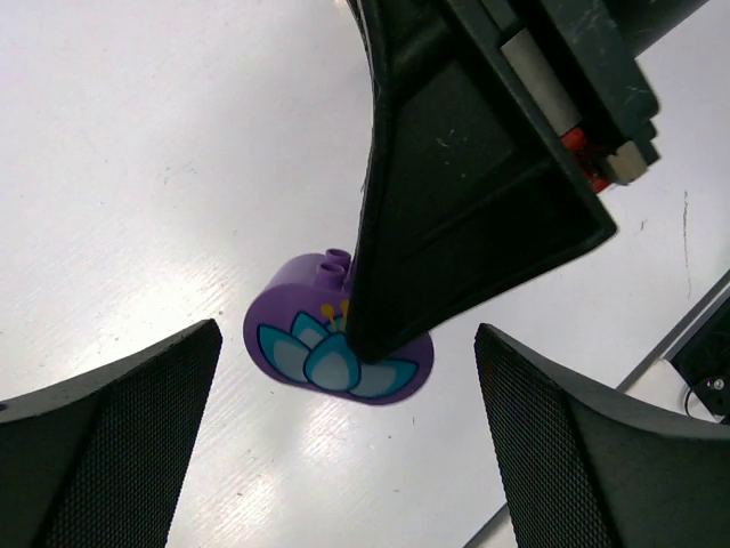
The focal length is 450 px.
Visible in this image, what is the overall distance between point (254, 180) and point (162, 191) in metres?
0.07

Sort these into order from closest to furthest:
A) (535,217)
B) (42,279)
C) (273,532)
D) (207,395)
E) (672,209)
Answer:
1. (535,217)
2. (207,395)
3. (42,279)
4. (273,532)
5. (672,209)

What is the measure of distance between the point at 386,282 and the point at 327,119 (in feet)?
0.89

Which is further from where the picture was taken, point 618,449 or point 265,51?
point 265,51

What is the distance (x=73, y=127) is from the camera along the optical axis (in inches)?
13.07

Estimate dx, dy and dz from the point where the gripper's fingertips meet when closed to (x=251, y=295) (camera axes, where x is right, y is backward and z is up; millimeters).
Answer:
(-82, -201, 3)

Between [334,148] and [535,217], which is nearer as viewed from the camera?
[535,217]

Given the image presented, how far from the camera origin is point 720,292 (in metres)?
0.41

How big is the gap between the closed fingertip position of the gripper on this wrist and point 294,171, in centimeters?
23.6

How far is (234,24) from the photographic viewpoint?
352 mm

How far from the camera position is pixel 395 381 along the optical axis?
0.480 feet

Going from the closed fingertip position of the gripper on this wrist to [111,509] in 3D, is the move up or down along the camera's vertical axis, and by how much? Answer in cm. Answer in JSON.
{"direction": "down", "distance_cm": 2.9}

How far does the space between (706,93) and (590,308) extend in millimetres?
238

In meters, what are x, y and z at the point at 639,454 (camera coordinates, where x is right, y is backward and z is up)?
(0.038, -0.060, -0.024)

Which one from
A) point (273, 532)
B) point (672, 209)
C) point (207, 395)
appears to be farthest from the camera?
point (672, 209)

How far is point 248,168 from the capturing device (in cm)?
35.1

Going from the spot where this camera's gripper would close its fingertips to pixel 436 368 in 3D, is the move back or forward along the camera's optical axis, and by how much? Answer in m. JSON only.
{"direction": "forward", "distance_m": 0.223}

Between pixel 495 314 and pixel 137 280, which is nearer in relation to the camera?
pixel 137 280

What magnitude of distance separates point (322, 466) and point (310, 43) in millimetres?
341

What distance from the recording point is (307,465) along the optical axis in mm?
355

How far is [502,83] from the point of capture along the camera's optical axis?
0.10m

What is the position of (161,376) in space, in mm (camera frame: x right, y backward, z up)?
(-49, -109, -24)

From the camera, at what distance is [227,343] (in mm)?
347

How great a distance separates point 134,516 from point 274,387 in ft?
0.85

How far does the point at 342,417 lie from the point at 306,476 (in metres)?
0.06

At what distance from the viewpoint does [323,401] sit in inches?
14.08

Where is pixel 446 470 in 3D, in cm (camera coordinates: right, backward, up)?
(7.0, -37.2, -16.2)
